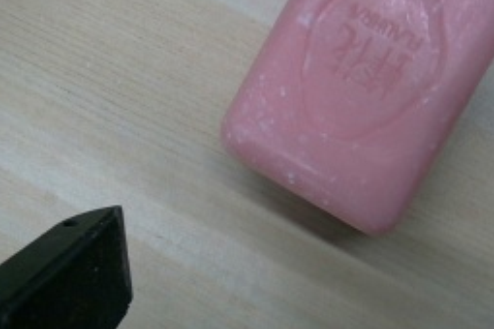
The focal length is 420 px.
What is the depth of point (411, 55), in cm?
10.4
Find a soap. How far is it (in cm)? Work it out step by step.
Position in the image: (374, 86)
Edges: (286, 4), (463, 108)
Apparent span = √((463 − 286)² + (108 − 4)²) = 205 px
Physical span ≈ 5.3 cm
Distance from the camera = focal length × physical span / apparent span = 420 × 5.3 / 205 = 10.9 cm
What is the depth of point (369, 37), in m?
0.105
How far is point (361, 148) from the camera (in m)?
0.107
